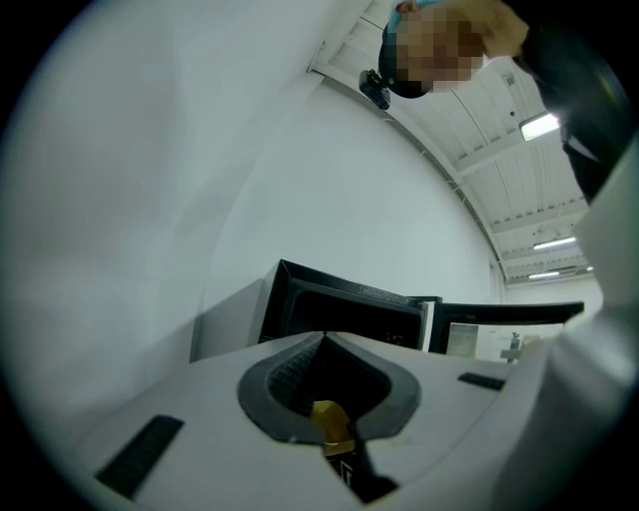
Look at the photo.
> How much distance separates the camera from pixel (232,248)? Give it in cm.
It's roughly 45.1 centimetres from the lens.
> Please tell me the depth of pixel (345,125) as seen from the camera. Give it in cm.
Estimated at 82.6 centimetres.
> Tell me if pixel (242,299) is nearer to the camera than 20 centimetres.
Nope.
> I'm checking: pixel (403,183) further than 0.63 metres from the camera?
Yep.
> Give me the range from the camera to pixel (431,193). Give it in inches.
It's about 47.2 inches away.
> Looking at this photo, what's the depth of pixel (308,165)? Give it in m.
Approximately 0.637 metres.
